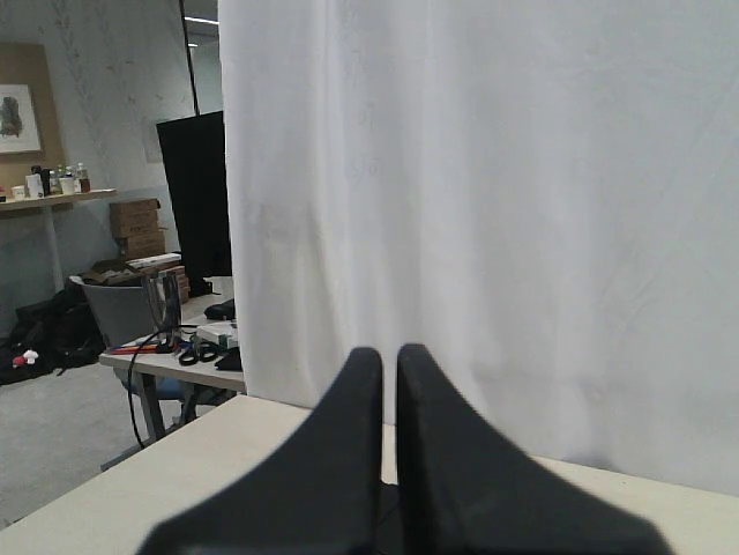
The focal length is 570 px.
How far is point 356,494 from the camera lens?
62 mm

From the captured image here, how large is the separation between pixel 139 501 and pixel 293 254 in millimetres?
396

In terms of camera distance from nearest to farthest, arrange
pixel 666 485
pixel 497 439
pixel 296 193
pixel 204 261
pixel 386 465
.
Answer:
pixel 497 439 → pixel 386 465 → pixel 666 485 → pixel 296 193 → pixel 204 261

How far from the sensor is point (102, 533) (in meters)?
0.695

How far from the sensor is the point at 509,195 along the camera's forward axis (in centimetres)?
72.8

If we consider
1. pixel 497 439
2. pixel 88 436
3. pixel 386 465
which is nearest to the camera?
pixel 497 439

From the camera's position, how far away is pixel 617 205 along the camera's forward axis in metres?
0.669

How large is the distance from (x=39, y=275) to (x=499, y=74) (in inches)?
154.64

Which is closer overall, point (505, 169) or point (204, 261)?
point (505, 169)

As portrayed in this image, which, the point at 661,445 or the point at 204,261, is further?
the point at 204,261

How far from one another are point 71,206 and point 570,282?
404.2cm

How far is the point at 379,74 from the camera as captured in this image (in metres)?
0.782

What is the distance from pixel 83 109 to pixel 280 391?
3.758 m

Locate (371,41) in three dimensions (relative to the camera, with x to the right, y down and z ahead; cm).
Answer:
(0.4, -29.2, 77.8)

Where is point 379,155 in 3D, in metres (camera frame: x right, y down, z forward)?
(0.016, -0.142, 0.809)

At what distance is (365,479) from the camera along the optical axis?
0.067 meters

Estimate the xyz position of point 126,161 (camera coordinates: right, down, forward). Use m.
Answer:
(-1.802, -0.702, 4.276)

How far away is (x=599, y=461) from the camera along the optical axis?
2.452ft

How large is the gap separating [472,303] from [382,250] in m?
0.153

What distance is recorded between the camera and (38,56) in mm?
3801

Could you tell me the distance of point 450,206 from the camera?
771mm

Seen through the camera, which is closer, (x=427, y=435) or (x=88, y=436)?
(x=427, y=435)

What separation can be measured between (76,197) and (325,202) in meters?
3.523
